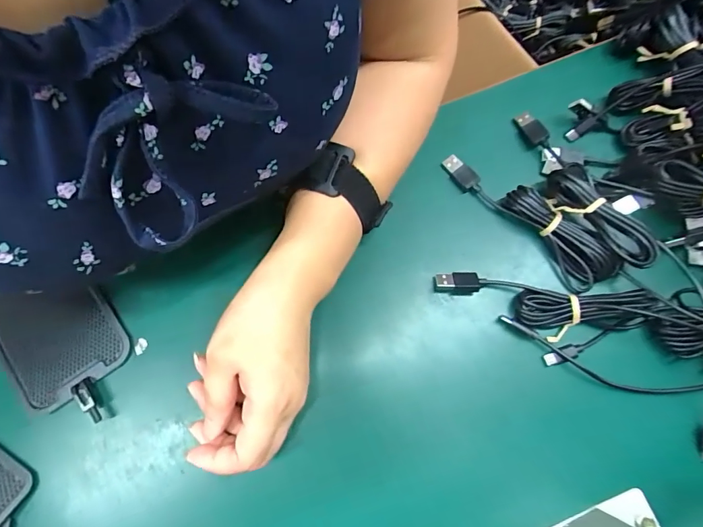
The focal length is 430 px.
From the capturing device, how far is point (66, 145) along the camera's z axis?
16.9 centimetres

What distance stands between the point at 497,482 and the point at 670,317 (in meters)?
0.166

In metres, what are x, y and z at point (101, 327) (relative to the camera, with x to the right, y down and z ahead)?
(-0.179, 0.045, 0.310)

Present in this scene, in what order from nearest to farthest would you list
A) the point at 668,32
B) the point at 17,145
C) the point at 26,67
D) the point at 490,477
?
1. the point at 26,67
2. the point at 17,145
3. the point at 490,477
4. the point at 668,32

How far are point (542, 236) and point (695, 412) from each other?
5.91 inches

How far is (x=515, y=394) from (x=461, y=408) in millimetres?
40

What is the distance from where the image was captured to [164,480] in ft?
1.309

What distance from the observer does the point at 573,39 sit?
0.530 m

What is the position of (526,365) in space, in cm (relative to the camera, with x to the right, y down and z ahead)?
(12.4, 7.2, 30.8)

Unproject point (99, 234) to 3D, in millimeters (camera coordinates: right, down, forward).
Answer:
(-116, -13, 198)

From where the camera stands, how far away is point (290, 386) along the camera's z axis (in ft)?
0.829

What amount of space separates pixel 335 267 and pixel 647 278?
0.219 meters

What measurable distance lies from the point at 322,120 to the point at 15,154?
13.4 centimetres

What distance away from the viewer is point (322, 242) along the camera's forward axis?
11.02 inches

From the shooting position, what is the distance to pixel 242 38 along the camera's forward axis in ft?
0.585

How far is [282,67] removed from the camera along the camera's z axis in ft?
0.637

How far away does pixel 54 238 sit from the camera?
0.614 ft

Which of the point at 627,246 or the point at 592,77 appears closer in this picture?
the point at 627,246

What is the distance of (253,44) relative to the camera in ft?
0.596

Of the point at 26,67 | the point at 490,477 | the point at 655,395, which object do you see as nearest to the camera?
the point at 26,67

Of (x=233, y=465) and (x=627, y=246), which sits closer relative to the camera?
(x=233, y=465)

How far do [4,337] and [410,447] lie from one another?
0.311 metres

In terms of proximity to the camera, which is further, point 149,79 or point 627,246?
point 627,246
